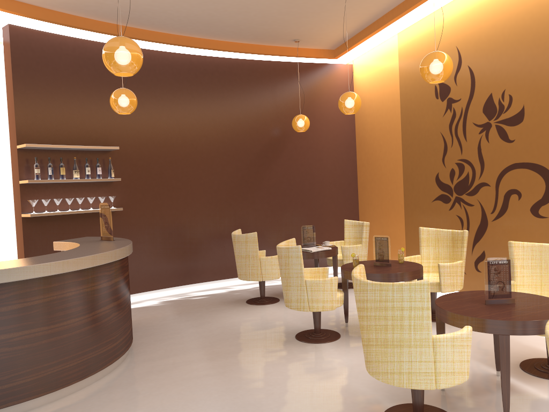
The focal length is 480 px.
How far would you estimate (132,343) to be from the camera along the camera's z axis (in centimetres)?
481

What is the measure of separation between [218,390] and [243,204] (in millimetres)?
4569

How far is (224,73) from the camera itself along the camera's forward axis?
7.92m

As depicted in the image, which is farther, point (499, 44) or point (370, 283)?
point (499, 44)

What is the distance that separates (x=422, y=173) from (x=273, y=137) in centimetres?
268

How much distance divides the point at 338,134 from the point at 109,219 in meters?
4.86

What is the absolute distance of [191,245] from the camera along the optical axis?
7.68m

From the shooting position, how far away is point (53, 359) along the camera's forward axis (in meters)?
3.68

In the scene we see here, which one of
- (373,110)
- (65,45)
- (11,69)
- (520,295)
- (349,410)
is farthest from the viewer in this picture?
(373,110)

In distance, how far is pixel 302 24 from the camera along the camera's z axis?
7.11 meters

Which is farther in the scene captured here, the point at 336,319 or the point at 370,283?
the point at 336,319

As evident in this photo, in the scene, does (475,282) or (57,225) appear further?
(57,225)

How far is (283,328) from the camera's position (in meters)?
5.36

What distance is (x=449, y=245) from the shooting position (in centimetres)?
570

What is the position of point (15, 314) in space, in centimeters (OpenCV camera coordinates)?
(-190, 80, 349)

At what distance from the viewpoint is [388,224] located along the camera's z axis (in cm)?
791

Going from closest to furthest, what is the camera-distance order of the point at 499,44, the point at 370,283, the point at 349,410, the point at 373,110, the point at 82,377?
the point at 370,283
the point at 349,410
the point at 82,377
the point at 499,44
the point at 373,110

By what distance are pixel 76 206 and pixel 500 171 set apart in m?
5.47

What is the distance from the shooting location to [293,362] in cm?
430

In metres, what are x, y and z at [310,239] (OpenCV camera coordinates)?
(0.53, 0.49, 7.02)

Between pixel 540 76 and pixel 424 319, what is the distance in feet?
11.4

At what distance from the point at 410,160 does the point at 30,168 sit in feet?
17.4

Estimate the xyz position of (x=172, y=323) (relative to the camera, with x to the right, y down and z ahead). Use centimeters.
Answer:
(-125, 143, 580)
